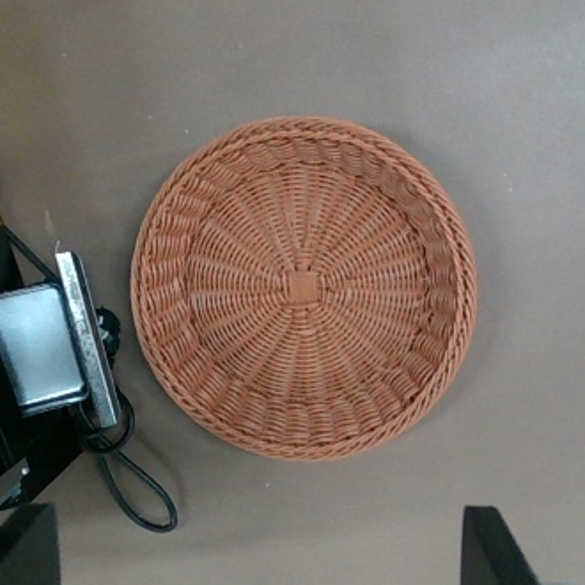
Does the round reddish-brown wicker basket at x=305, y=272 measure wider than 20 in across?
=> no
